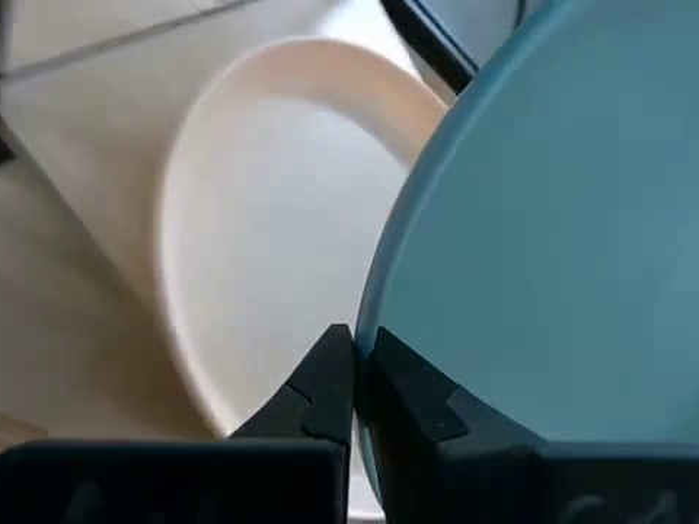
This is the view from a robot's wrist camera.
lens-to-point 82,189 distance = 5.4 inches
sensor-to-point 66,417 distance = 6.4 inches
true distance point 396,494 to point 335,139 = 6.4 inches
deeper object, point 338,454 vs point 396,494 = Point 396,494
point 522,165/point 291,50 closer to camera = Point 522,165
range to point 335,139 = 8.2 inches
